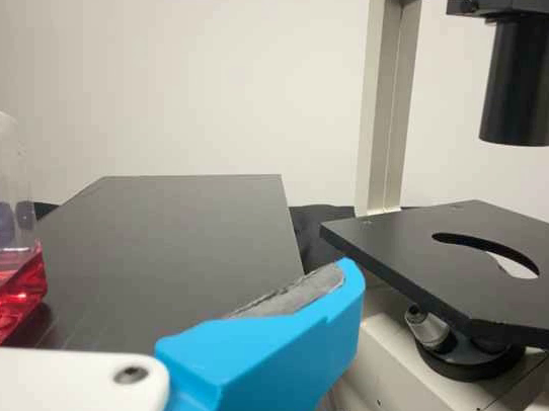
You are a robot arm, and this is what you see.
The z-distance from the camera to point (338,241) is 13.1 in.
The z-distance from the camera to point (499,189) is 41.7 in.
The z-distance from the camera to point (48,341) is 10.0 in.
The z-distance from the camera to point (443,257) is 11.6 in.
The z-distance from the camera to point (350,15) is 37.3 in.
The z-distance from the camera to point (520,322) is 8.6 in.
